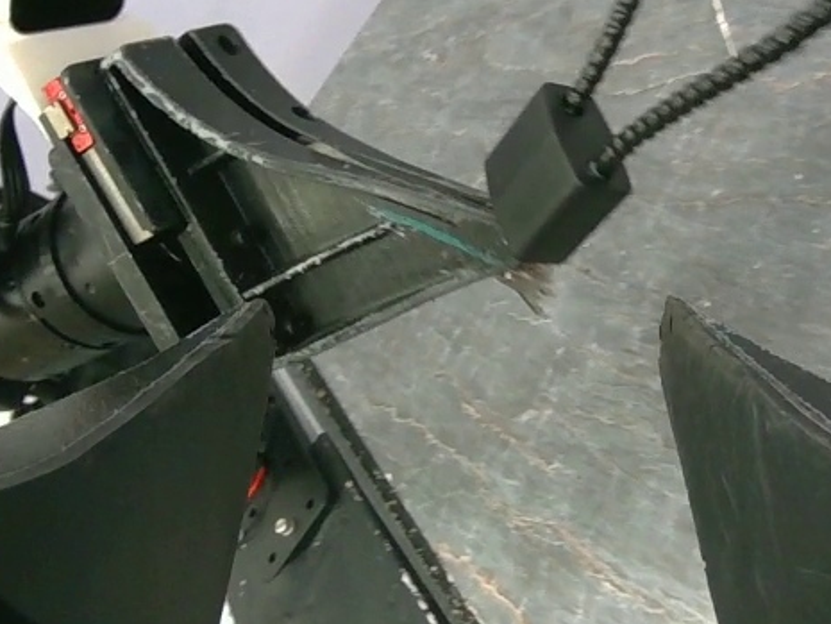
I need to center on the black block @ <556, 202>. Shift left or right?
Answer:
Right.
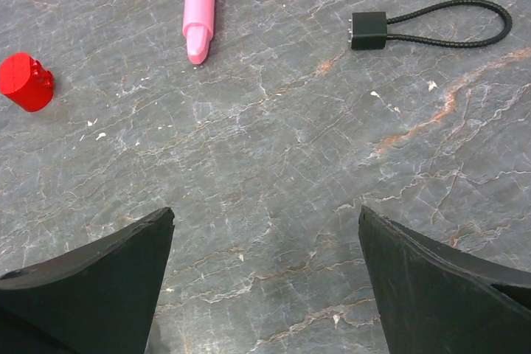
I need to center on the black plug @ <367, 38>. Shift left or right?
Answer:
Right.
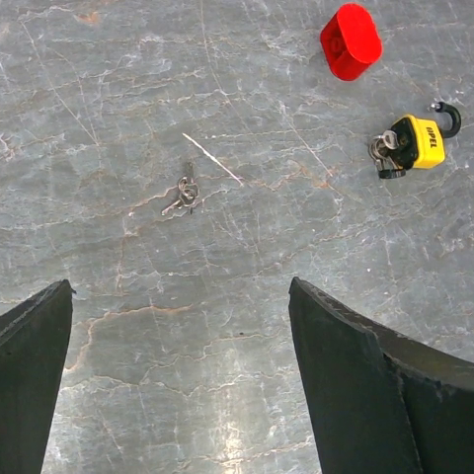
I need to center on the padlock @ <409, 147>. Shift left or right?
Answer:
Right.
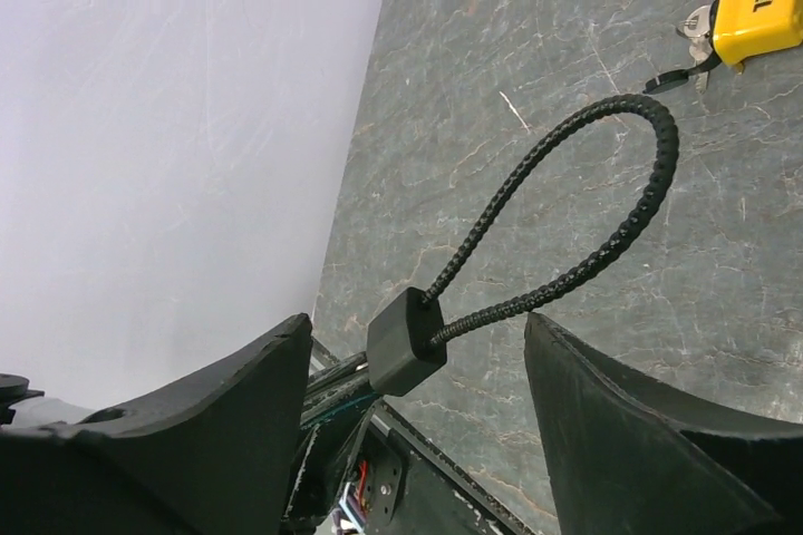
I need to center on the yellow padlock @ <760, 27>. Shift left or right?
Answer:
Right.
